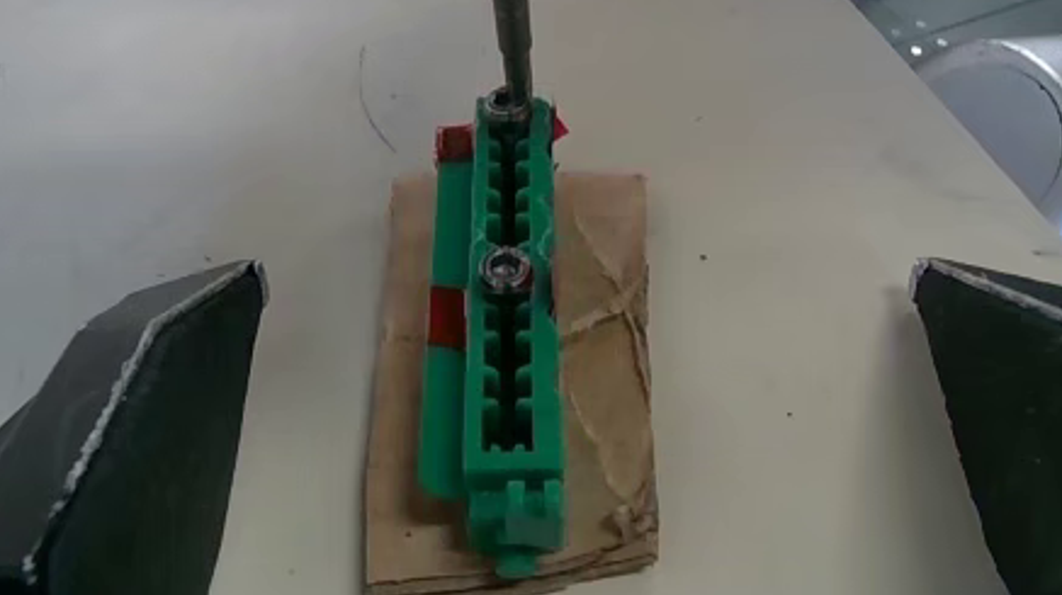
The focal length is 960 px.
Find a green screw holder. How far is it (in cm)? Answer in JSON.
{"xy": [492, 431], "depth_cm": 8.9}
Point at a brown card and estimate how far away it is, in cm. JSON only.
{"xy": [421, 569], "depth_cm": 8.8}
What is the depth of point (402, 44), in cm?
13.8
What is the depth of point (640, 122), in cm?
12.5
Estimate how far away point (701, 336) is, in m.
0.10
